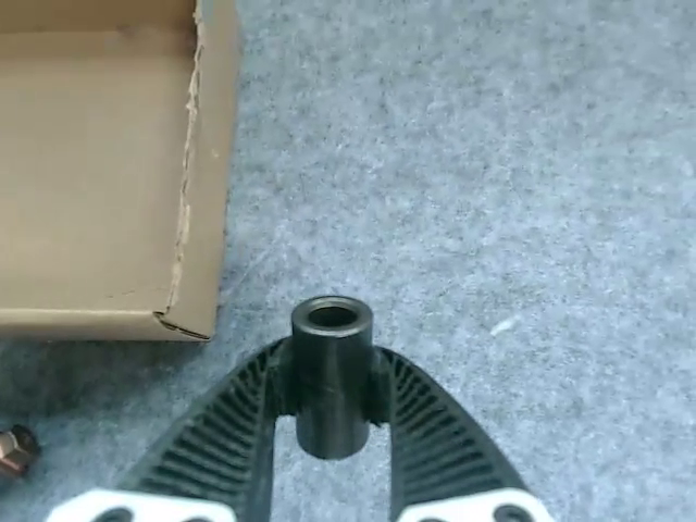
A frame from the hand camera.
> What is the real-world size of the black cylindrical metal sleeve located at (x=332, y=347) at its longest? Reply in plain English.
Roughly 4.0 centimeters.
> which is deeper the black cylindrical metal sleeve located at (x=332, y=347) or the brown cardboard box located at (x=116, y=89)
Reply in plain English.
The brown cardboard box.
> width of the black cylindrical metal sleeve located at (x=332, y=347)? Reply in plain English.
I'd say 1.8 centimeters.
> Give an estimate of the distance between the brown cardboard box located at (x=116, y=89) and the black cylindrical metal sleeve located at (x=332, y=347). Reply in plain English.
Around 18.9 centimeters, point to point.
